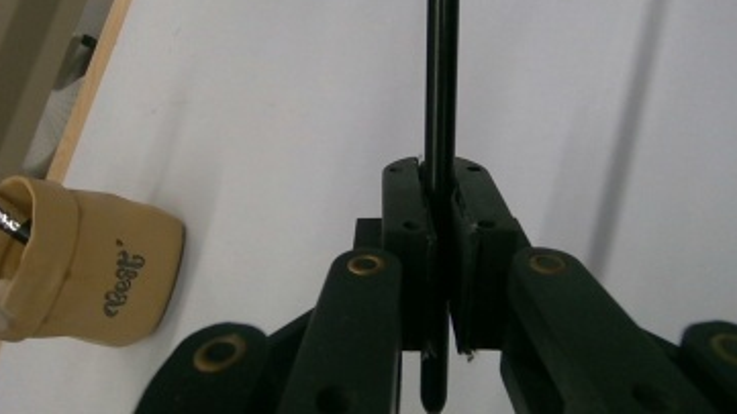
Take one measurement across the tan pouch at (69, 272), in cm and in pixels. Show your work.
Physical size ≈ 7.0 cm
Edges: (56, 335), (87, 192)
Size in pixels = √((87 - 56)² + (335 - 192)²) = 146 px
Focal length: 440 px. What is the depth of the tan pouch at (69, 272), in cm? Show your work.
Distance = focal length · physical size / size in pixels = 440 · 7.0 / 146 = 21.1 cm
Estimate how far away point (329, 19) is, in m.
0.237
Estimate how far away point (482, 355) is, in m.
0.153
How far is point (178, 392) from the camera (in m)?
0.049
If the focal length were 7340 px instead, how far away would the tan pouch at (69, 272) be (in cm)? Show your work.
Distance = focal length · physical size / size in pixels = 7340 · 7.0 / 146 = 351.9 cm
